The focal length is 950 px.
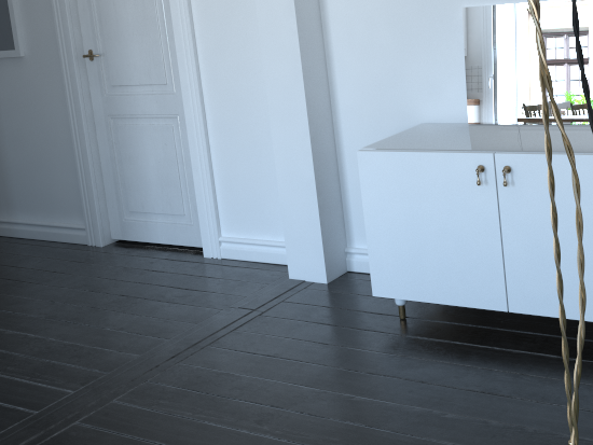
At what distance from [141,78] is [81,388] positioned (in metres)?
2.07

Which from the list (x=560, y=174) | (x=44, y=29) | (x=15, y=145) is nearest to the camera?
(x=560, y=174)

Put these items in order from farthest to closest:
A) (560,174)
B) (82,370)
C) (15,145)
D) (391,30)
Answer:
(15,145), (391,30), (82,370), (560,174)

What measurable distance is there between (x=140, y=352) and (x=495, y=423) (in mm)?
1597

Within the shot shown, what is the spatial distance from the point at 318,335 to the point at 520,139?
3.79 meters

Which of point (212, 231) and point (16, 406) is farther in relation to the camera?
point (212, 231)

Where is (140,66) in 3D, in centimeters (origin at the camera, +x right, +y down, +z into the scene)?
(-86, -87, 525)

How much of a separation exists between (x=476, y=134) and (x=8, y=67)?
3.34 meters

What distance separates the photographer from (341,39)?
436cm

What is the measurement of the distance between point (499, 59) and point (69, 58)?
2.67 meters

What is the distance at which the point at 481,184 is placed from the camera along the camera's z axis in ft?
11.6

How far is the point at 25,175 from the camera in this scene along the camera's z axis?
19.7ft

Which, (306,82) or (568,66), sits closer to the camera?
(568,66)

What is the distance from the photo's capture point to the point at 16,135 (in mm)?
5957

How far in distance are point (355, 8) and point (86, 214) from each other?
7.50 feet

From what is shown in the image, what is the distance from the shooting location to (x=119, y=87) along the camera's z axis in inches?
213

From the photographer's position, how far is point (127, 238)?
224 inches

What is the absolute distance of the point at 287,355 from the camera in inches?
150

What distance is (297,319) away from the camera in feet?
13.7

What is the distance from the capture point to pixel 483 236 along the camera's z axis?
3.58m

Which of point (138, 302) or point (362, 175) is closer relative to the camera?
point (362, 175)

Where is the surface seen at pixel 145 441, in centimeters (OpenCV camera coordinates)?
(-49, 71, 328)

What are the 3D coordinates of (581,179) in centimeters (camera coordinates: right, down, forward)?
(100, -15, 328)
